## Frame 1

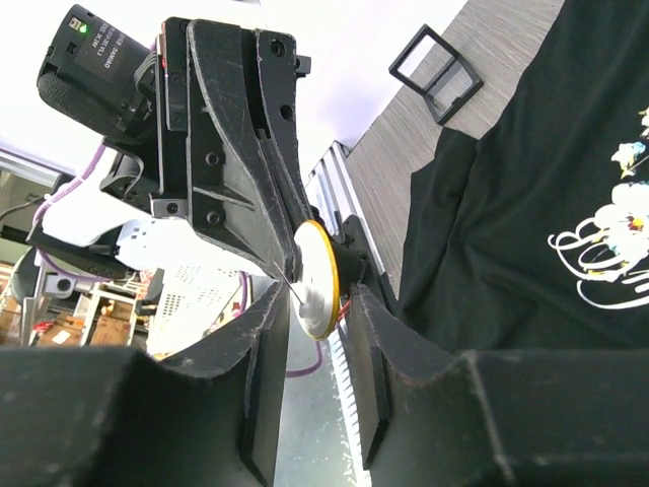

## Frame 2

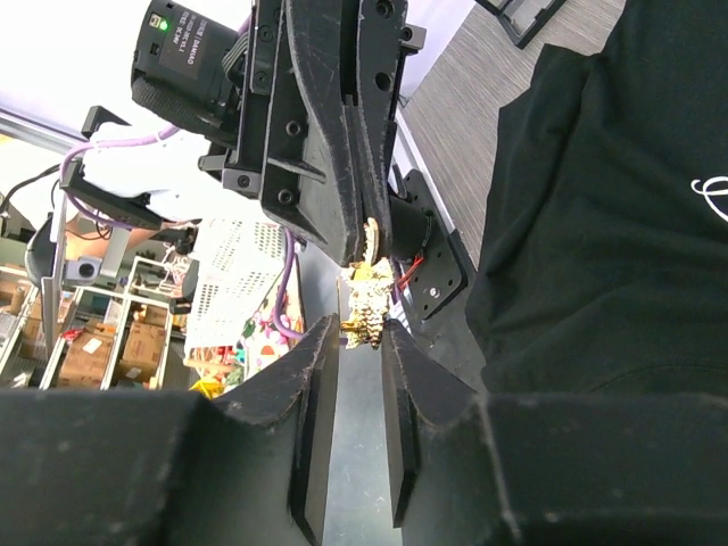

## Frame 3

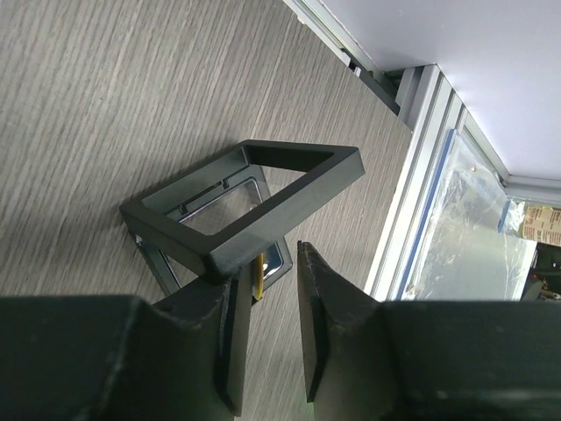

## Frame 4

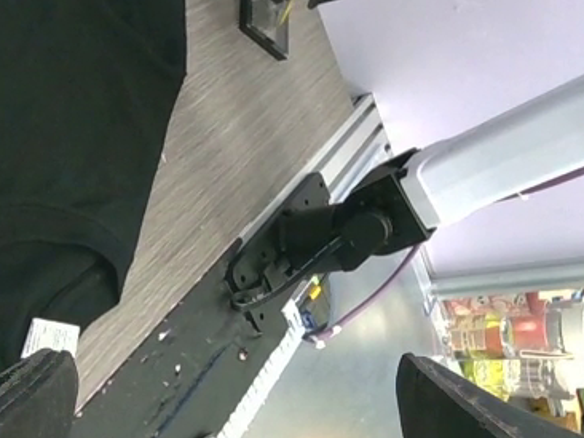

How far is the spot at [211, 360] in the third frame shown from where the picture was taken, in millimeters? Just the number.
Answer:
65
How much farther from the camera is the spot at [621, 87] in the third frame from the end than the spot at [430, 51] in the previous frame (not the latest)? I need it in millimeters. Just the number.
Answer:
58
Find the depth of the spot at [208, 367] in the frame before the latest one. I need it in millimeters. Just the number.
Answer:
63
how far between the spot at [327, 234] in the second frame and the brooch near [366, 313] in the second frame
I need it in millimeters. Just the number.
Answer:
36
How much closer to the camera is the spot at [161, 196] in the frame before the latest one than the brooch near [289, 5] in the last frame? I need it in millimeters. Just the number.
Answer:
536
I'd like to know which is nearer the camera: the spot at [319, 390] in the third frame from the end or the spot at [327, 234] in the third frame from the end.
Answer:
spot at [319, 390] in the third frame from the end
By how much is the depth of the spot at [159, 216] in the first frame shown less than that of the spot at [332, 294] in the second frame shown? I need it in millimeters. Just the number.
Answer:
462
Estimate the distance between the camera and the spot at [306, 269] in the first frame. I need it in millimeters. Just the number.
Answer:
151
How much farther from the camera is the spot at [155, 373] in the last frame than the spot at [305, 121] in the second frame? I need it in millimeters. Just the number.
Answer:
246
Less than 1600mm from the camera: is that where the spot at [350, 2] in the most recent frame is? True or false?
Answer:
true
